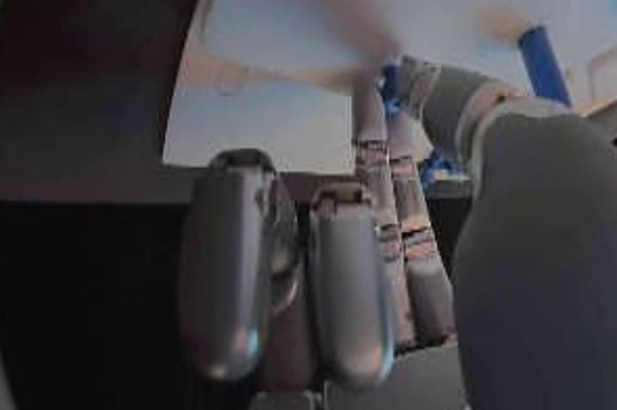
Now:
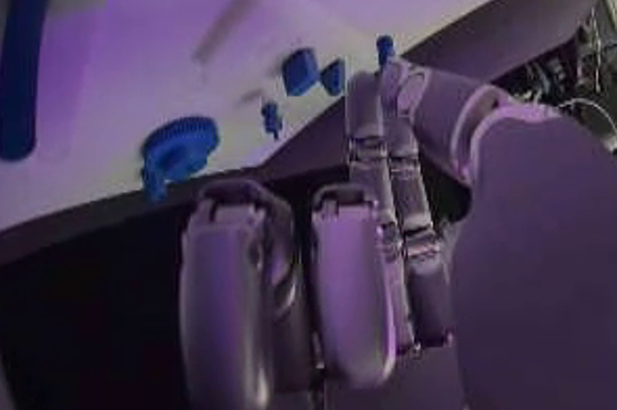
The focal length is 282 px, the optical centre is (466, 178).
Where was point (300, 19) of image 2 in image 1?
[576, 89]
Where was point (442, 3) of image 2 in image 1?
out of view
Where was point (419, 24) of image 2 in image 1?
out of view
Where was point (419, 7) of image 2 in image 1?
out of view
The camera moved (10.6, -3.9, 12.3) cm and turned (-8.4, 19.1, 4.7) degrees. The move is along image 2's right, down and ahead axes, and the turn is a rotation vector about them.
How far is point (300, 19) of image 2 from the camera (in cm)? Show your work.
Same point in image 1: (576, 89)
Lens distortion: too large to triangulate
Depth by eye ≈ 13.4 cm
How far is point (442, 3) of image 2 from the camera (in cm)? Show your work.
Same point in image 1: out of view, so can't triangulate
Depth by eye ≈ 20.5 cm
